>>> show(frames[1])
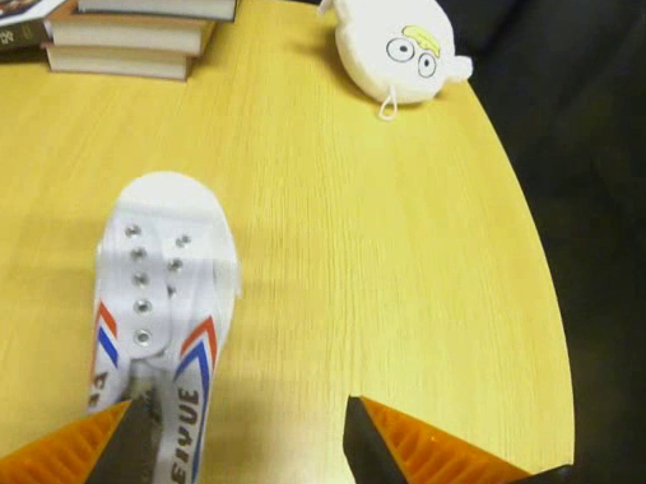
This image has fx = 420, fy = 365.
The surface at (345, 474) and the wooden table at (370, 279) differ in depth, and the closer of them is the surface at (345, 474).
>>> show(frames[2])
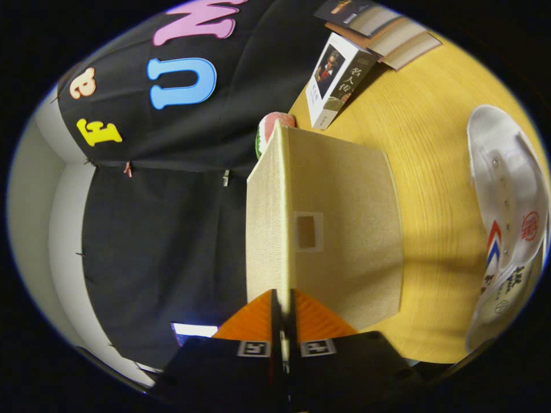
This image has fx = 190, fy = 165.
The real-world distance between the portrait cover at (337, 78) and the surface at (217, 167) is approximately 1.131 m.
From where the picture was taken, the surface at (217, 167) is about 1.254 m away.
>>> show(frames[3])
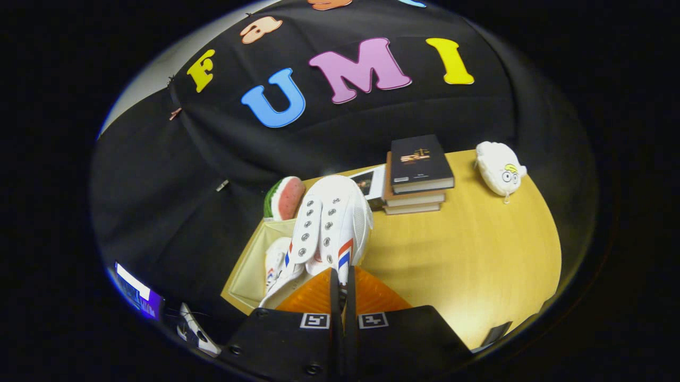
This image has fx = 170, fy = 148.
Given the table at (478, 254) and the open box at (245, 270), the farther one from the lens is the open box.
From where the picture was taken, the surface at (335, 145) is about 0.845 m away.
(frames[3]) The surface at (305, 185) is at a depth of 0.872 m.
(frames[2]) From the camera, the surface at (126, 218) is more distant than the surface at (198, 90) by 0.388 m.
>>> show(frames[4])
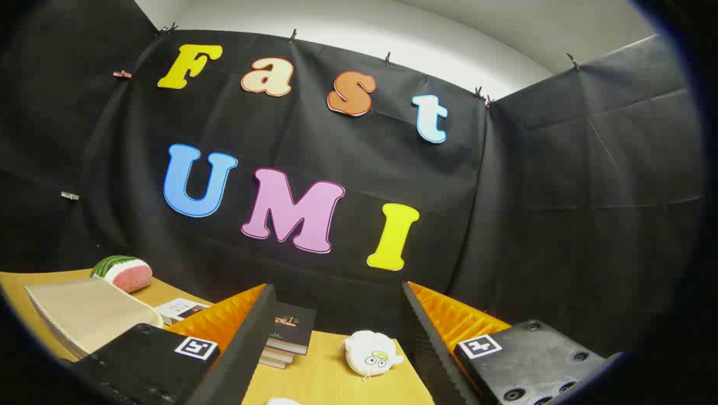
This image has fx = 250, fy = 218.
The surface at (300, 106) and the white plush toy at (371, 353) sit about 1.100 m from each other.
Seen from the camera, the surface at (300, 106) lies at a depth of 1.026 m.
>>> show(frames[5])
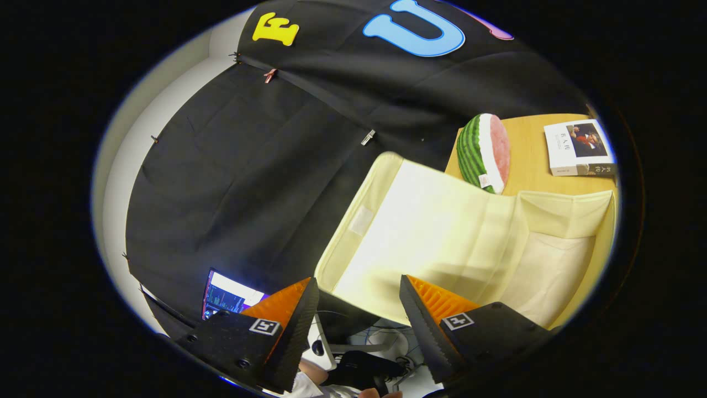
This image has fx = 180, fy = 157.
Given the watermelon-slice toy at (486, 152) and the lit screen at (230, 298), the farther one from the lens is the lit screen.
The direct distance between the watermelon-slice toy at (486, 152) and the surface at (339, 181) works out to 0.739 m.
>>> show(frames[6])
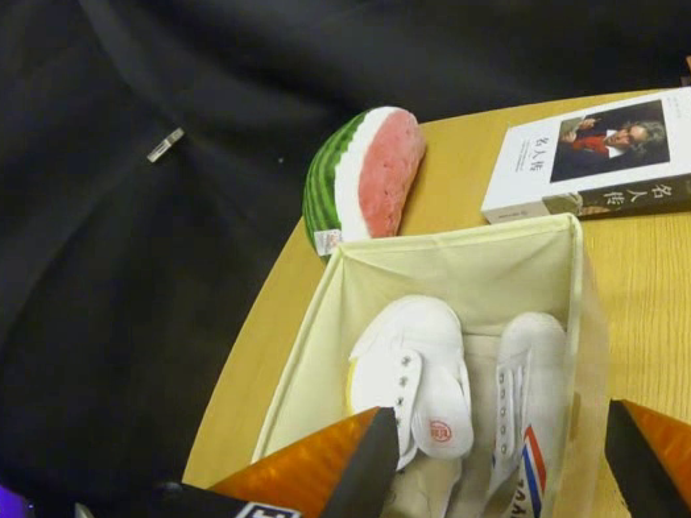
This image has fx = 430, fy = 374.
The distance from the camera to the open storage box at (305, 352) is 0.322 m.
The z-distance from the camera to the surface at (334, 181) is 0.592 m.
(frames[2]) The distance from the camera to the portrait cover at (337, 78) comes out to 0.247 m.
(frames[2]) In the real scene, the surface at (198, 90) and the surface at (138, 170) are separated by 0.892 m, point to point.
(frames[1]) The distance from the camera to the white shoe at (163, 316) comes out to 0.211 m.
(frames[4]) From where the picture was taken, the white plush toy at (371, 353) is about 0.564 m away.
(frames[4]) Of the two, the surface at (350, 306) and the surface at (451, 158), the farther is the surface at (451, 158).
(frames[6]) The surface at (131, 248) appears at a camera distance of 1.051 m.
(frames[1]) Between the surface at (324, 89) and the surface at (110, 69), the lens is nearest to the surface at (110, 69).
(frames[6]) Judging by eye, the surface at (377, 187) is 0.589 m from the camera.
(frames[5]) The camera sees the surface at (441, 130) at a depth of 0.781 m.
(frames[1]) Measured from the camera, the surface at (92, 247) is 0.270 m away.
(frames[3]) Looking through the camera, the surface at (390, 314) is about 0.064 m away.
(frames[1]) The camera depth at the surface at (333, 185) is 0.367 m.
